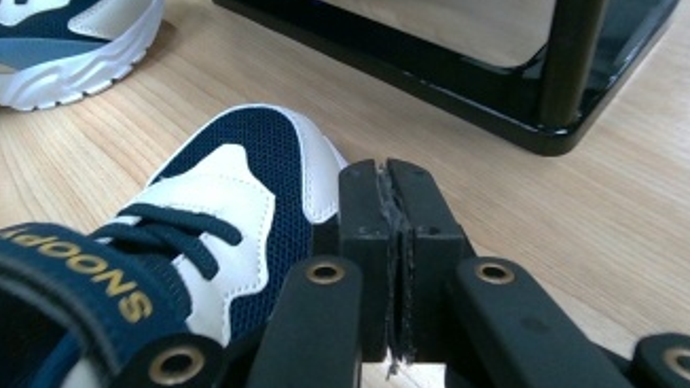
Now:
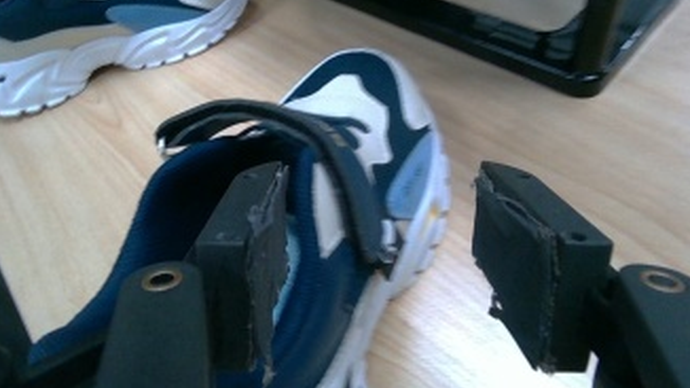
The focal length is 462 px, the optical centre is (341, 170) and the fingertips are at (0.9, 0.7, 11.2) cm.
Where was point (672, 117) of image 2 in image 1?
[659, 183]
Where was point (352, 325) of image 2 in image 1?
out of view
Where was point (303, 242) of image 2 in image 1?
out of view
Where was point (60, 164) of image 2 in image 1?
out of view
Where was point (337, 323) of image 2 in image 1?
out of view
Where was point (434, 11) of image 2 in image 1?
[377, 41]
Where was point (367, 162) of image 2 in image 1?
[223, 296]
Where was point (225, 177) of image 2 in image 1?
out of view
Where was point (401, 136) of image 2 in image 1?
[290, 240]
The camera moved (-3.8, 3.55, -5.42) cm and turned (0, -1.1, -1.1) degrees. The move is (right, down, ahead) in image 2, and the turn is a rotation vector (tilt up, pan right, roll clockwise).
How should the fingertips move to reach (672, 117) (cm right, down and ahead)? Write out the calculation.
In image 1: (659, 183)
Lens distortion: small
With the camera's turn undone = (659, 183) rotated by (0, 1.1, 1.1) degrees = (672, 189)
Disparity in y = 189 - 117 = 72 px
Pixels from centre = 189 - 170 = 19 px
Depth = (focal length * move down - pixels from centre * move ahead) / disparity = (462 * 3.55 - 19 * (-5.42)) / 72 = (1640.1 - (-102.98)) / 72 = 1743.08 / 72 = 24.2 cm
Right of the camera: about 17.5 cm
Down from the camera: about -2.8 cm
Offset = (right, down, depth) - fingertips = (17.5, -2.8, 24.2) - (0.9, 0.7, 11.2) = (16.6, -3.5, 13.0) cm
Between the fingers? no
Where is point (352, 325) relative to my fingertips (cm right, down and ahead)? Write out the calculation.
In image 1: out of view, so can't triangulate
Depth: about 15.1 cm
Right of the camera = (x - centre x) * depth / focal length = (352 - 341) * 15.1 / 462 = 0.4 cm
Down from the camera = (y - centre y) * depth / focal length = (325 - 170) * 15.1 / 462 = 5.1 cm
Offset = (right, down, depth) - fingertips = (0.4, 5.1, 15.1) - (0.9, 0.7, 11.2) = (-0.5, 4.4, 3.9) cm
Between the fingers? no
